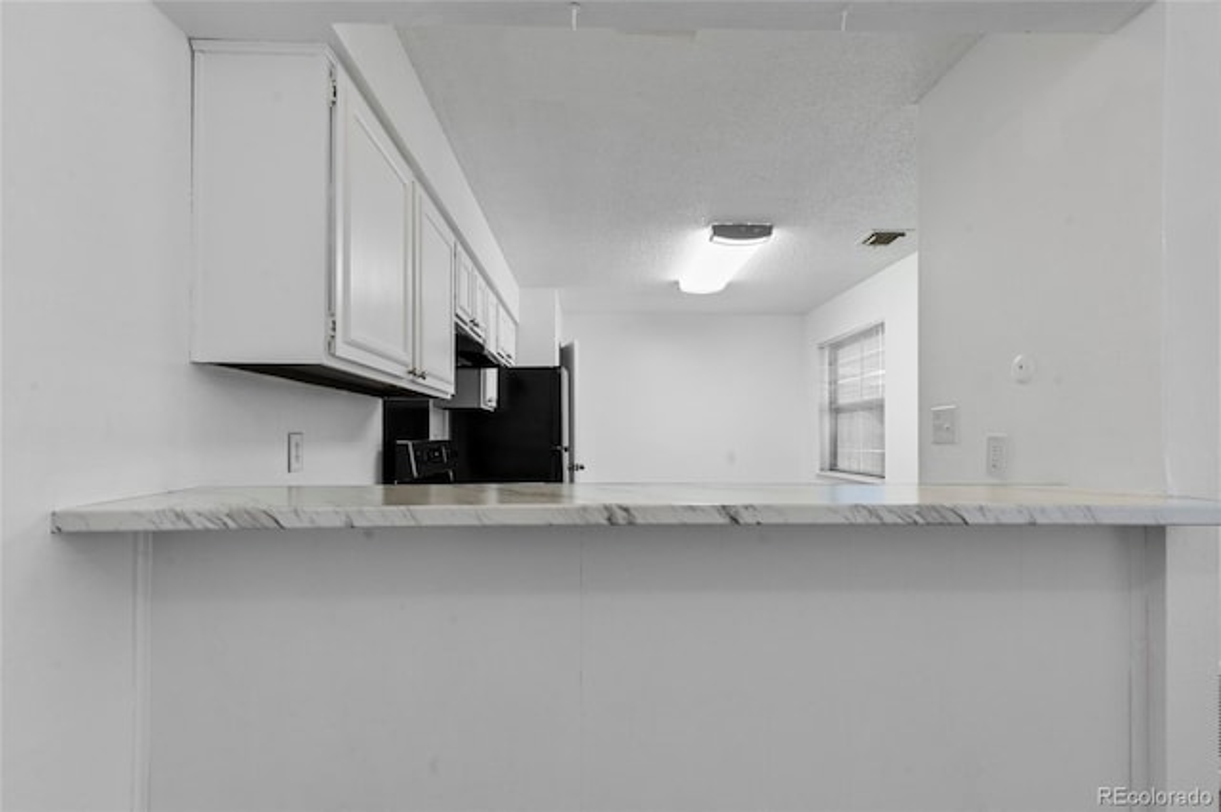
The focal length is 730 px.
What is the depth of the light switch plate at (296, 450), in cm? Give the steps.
Edges: (295, 431), (295, 473)
Actual size ≈ 11.0 cm
Apparent size = 473 - 431 = 42 px
Distance from the camera = focal length × actual size / apparent size = 730 × 11.0 / 42 = 191.2 cm
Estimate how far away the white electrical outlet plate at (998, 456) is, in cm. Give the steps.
Edges: (996, 434), (996, 478)
Actual size ≈ 10.9 cm
Apparent size = 478 - 434 = 44 px
Distance from the camera = focal length × actual size / apparent size = 730 × 10.9 / 44 = 180.8 cm
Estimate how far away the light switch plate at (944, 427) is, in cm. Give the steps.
Edges: (944, 405), (944, 445)
Actual size ≈ 11.6 cm
Apparent size = 445 - 405 = 40 px
Distance from the camera = focal length × actual size / apparent size = 730 × 11.6 / 40 = 211.7 cm
